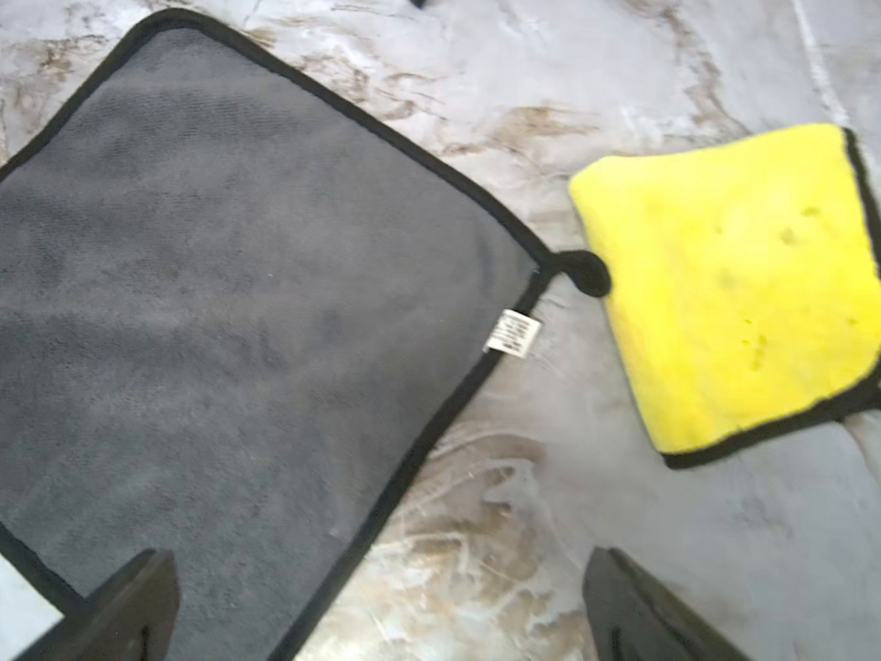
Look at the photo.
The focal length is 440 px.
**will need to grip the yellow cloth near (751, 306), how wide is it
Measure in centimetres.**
Around 14.2 cm

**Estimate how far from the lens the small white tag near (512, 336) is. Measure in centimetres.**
Around 24.3 cm

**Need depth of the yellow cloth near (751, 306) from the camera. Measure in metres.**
Around 0.233 m

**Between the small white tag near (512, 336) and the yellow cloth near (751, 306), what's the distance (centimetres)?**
Around 12.6 cm

